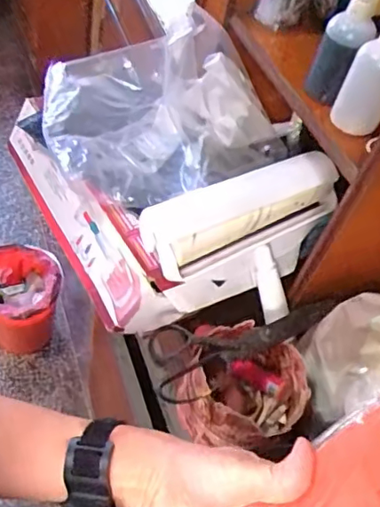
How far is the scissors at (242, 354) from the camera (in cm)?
57.9
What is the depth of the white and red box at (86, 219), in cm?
69.0
